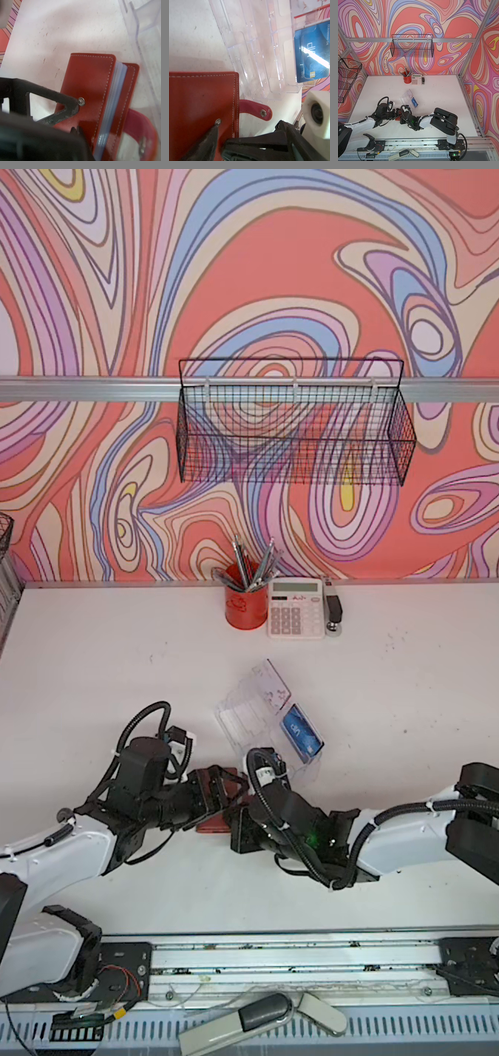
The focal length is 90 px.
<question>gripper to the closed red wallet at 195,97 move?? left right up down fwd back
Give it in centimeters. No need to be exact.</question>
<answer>Left: 5 centimetres, then up: 4 centimetres, then forward: 0 centimetres.</answer>
